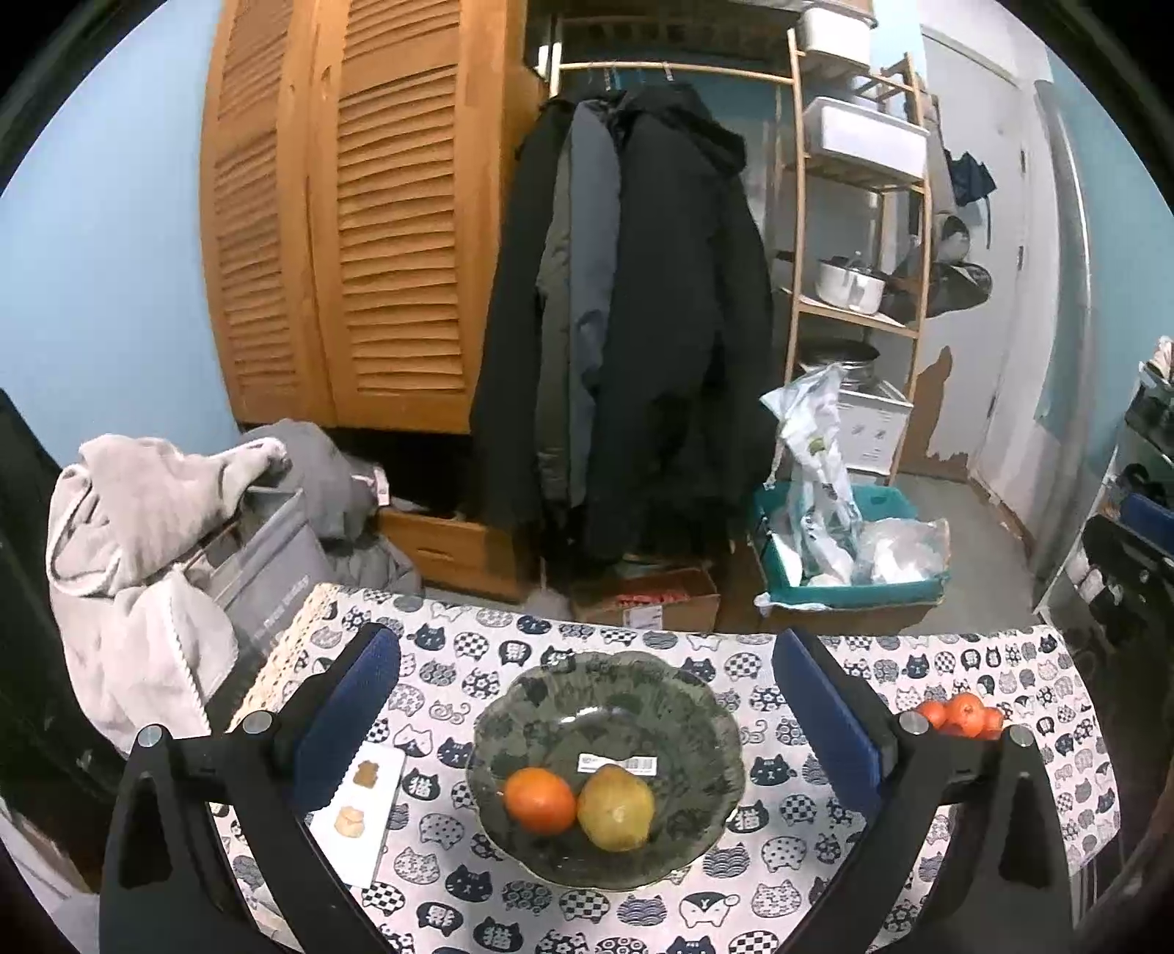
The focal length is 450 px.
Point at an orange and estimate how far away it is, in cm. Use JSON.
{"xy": [540, 800], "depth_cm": 30.1}
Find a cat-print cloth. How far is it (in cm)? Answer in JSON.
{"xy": [446, 687], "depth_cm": 44.7}
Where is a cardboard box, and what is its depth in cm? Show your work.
Location: (593, 601)
Edge pixels: (571, 599), (719, 599)
Span in pixels = 719 − 571 = 148 px
Real span ≈ 30.3 cm
Distance = focal length × real span / span in pixels = 450 × 30.3 / 148 = 92.1 cm
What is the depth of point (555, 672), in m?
0.462
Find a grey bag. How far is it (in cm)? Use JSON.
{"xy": [263, 564], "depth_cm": 44.8}
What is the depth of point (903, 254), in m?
0.804
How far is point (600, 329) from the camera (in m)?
0.583
